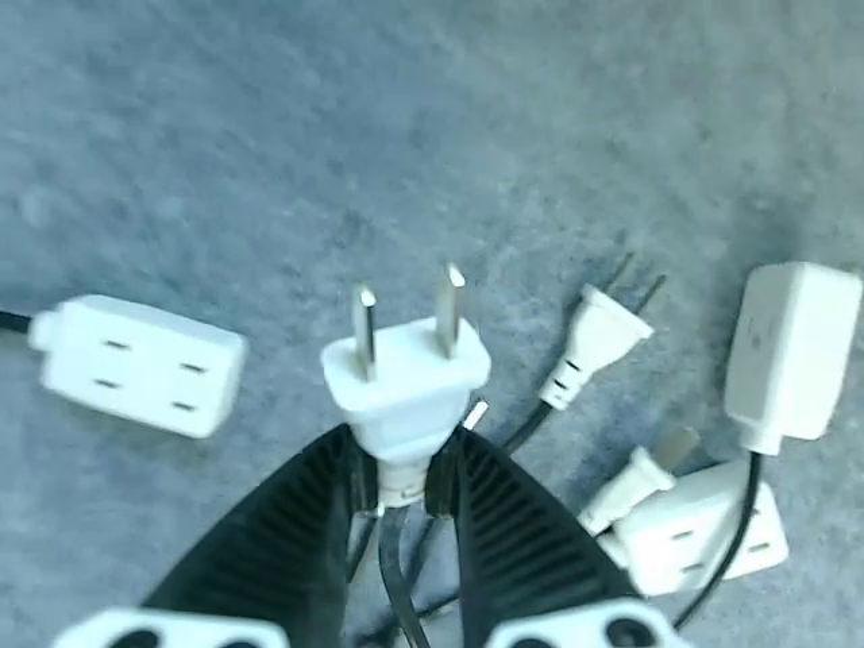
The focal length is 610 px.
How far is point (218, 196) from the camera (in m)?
0.181
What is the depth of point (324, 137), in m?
0.180
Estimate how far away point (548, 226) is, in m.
0.190
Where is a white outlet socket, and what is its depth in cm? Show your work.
Position in the image: (139, 365)
Edges: (30, 331), (236, 391)
Apparent span = √((236 − 30)² + (391 − 331)²) = 215 px
True span ≈ 5.8 cm
Depth = focal length × true span / apparent span = 610 × 5.8 / 215 = 16.5 cm
